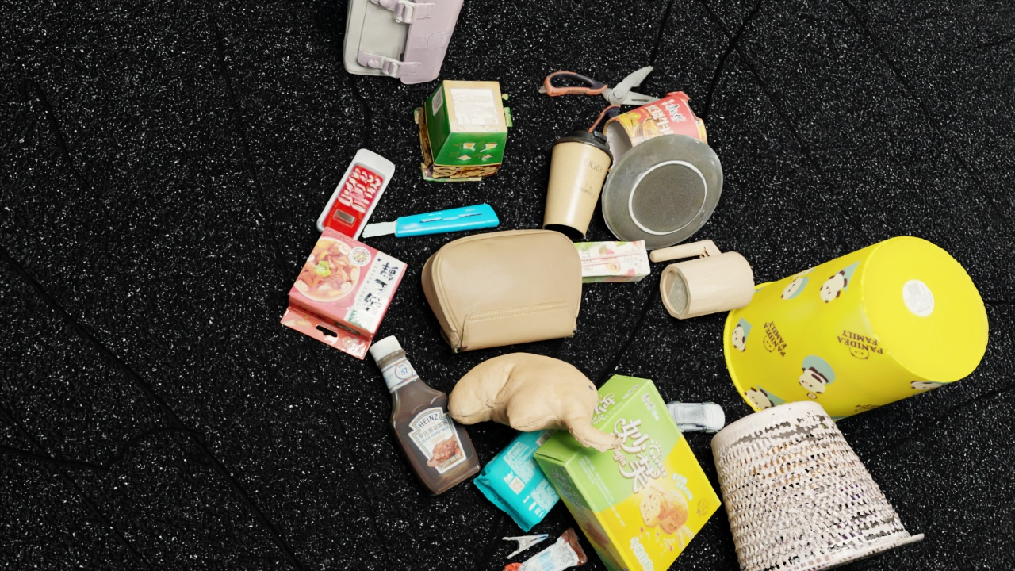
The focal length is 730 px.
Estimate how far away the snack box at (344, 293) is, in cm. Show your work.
Opposite edges: (363, 243), (318, 340)
Actual span parallel to the image plane: about 13.3 cm
Apparent span = sqrt((363 - 318)^2 + (340 - 243)^2) = 107 px
Depth = focal length * actual span / apparent span = 730 * 13.3 / 107 = 90.7 cm
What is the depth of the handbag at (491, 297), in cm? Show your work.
Opposite edges: (422, 289), (581, 289)
Actual span parallel to the image plane: about 20.6 cm
Apparent span = 581 - 422 = 159 px
Depth = focal length * actual span / apparent span = 730 * 20.6 / 159 = 94.6 cm
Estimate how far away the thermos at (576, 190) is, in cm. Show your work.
Opposite edges: (589, 131), (556, 230)
Actual span parallel to the image plane: about 14.8 cm
Apparent span = sqrt((589 - 556)^2 + (230 - 131)^2) = 104 px
Depth = focal length * actual span / apparent span = 730 * 14.8 / 104 = 103.9 cm
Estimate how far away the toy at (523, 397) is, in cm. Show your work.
Opposite edges: (448, 407), (620, 441)
Actual span parallel to the image plane: about 20.6 cm
Apparent span = sqrt((620 - 448)^2 + (441 - 407)^2) = 175 px
Depth = focal length * actual span / apparent span = 730 * 20.6 / 175 = 85.9 cm
